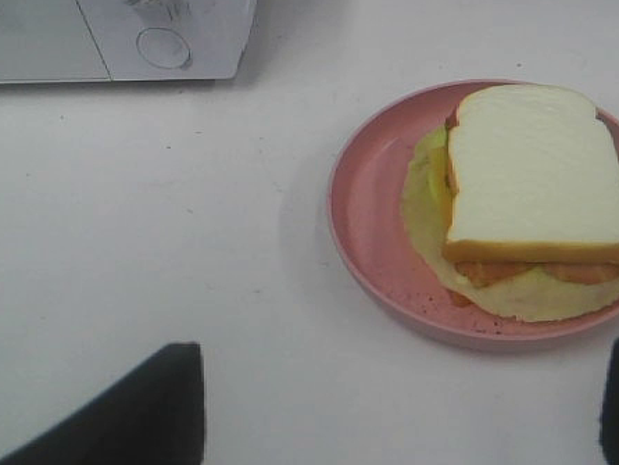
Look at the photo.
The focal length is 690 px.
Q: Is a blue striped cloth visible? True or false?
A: False
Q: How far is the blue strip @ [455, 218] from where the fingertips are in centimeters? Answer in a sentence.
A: I can't find the blue strip in this picture.
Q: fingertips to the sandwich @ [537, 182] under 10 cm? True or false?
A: False
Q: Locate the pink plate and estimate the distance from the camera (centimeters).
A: [376, 231], 44.2 cm
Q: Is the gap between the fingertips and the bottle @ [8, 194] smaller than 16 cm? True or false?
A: I'd need a view that shows the bottle, and this one doesn't.
